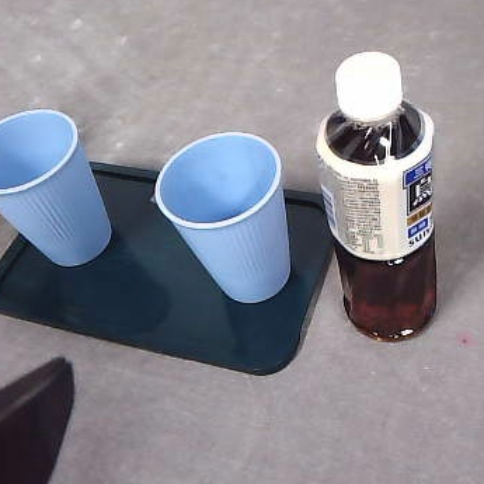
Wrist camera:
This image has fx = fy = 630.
**Question:** If one arm comes in from the left edge of the photo and another from the right, which arm is farther from the tray at <146, 296>, left or right?
**Answer:** right

**Question:** If the bottle at <375, 145> slid straight toward the gripper, which way would it move across this image, left or right?
**Answer:** left

